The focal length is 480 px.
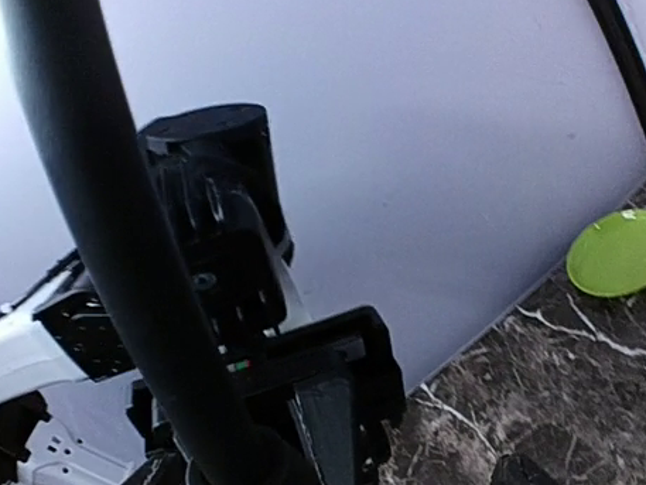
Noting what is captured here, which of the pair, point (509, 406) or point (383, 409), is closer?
point (383, 409)

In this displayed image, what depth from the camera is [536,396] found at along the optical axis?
0.472 m

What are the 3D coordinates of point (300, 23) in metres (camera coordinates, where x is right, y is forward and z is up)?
(-0.026, 0.495, 0.240)

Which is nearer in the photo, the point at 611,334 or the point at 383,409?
the point at 383,409

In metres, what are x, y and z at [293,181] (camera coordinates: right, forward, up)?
(-0.034, 0.544, 0.069)

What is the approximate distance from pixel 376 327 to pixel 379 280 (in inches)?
17.00

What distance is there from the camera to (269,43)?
19.46 inches

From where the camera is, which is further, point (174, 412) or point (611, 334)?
point (611, 334)

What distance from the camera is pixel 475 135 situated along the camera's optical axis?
57.5 centimetres

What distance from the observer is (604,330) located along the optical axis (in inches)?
18.69

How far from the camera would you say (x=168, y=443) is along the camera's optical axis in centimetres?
15.2

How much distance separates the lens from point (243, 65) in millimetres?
496

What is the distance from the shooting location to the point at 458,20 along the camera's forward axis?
1.737 ft

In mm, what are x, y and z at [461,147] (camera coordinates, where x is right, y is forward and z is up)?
(171, 575, 117)

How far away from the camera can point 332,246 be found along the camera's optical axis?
57.6 centimetres

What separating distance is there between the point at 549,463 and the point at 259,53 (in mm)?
517

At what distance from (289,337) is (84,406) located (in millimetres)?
536

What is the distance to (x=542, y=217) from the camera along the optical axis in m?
0.628

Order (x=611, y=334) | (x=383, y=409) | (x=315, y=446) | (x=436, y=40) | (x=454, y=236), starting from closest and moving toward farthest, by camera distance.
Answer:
(x=315, y=446), (x=383, y=409), (x=611, y=334), (x=436, y=40), (x=454, y=236)

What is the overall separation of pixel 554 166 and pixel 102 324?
0.595 metres

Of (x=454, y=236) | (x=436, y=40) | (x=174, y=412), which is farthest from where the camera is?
(x=454, y=236)

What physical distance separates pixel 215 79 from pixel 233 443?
0.482 meters

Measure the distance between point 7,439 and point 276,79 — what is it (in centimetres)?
44.5
